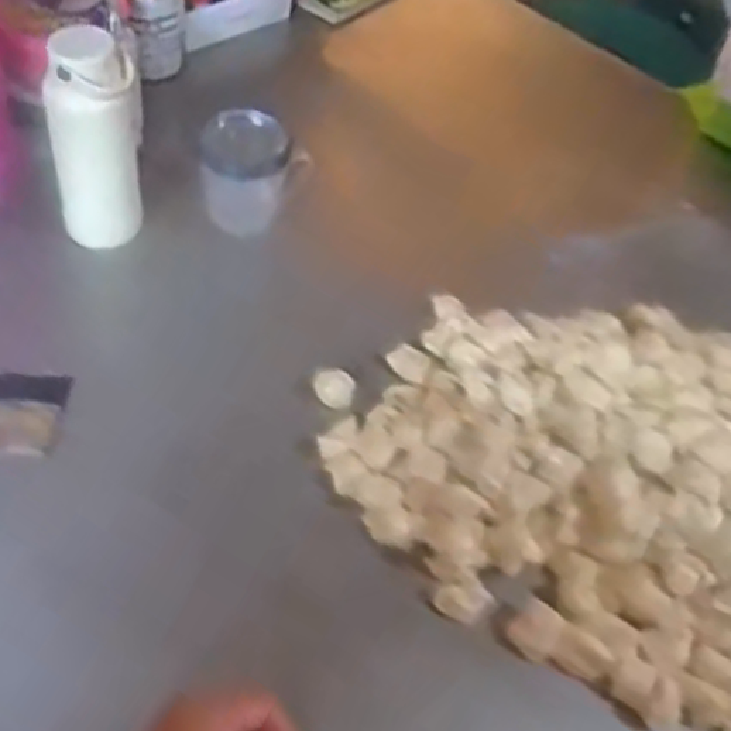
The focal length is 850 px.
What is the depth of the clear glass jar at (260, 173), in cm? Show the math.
Edge pixels: (253, 109), (253, 236)
Actual size ≈ 14.1 cm
Size in the image = 236 - 109 = 127 px
Depth = focal length · actual size / size in the image = 850 · 14.1 / 127 = 94.4 cm
